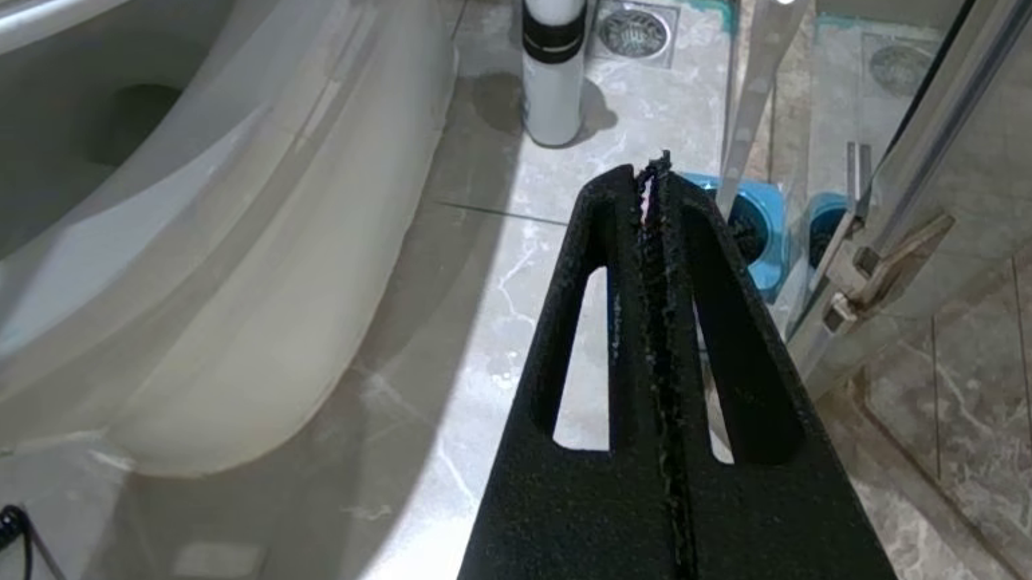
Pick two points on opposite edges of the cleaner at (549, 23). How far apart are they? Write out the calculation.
Physical size ≈ 6.0 cm
Edges: (522, 22), (586, 26)
Size in pixels = √((586 − 522)² + (26 − 22)²) = 64 px
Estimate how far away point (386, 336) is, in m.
0.813
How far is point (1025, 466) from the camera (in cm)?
73.5
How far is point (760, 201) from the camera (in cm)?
66.8
